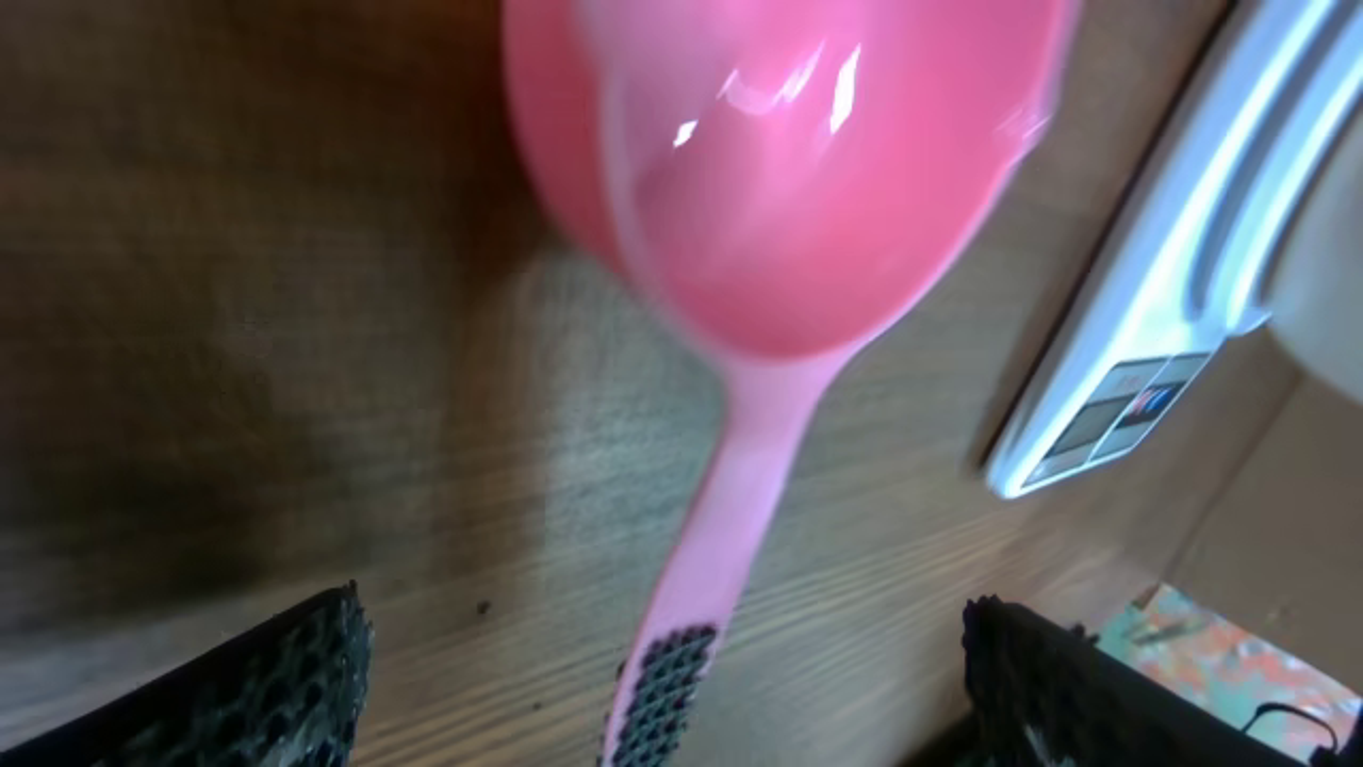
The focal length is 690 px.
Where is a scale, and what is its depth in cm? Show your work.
Position in the image: (1166, 301)
Endpoints: (1119, 217), (1260, 292)
Apparent span = √((1260 - 1119)² + (292 - 217)²) = 160 px
Physical span ≈ 5.2 cm
Distance = focal length × physical span / apparent span = 690 × 5.2 / 160 = 22.4 cm
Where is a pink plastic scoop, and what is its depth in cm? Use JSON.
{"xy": [774, 141], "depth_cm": 10.4}
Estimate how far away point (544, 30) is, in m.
0.080
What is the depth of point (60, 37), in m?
0.059
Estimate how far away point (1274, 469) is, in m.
0.843
